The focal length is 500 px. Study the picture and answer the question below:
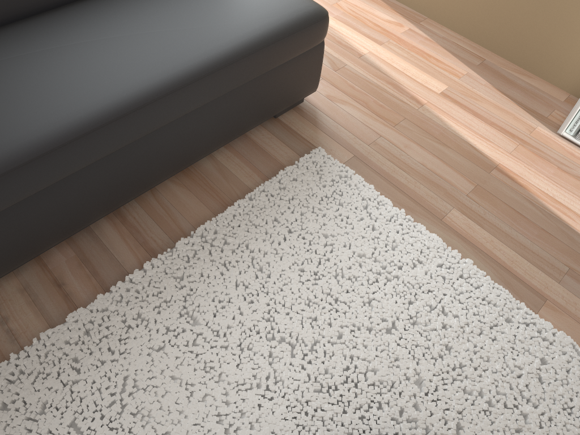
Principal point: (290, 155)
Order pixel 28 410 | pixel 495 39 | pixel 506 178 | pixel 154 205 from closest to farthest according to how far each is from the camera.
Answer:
pixel 28 410, pixel 154 205, pixel 506 178, pixel 495 39

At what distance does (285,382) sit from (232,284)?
327 millimetres

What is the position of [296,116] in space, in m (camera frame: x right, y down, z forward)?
(0.03, -0.16, 2.11)

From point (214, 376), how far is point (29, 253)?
25.9 inches

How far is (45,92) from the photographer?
4.58ft

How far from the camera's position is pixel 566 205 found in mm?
1900

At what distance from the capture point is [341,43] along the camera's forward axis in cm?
251

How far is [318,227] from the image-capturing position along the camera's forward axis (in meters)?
1.70

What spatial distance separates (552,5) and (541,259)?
47.1 inches

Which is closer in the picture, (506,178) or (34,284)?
(34,284)

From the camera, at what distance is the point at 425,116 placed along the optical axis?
2.18 meters

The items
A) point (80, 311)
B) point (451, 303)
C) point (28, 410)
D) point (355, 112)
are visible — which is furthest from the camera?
point (355, 112)

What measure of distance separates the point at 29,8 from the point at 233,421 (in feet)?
4.57

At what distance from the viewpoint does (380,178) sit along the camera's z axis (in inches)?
75.4

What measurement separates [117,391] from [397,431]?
0.73 m

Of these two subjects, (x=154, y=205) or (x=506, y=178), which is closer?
(x=154, y=205)

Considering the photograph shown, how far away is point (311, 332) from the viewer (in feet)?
4.74

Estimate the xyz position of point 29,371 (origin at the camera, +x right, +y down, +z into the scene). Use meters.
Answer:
(-0.69, 0.57, 1.31)

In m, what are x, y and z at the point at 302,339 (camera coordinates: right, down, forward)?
(0.04, 0.53, 1.44)

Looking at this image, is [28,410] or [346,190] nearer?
[28,410]

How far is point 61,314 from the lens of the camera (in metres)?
1.46

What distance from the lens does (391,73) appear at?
2375mm

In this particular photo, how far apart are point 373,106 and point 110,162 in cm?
117
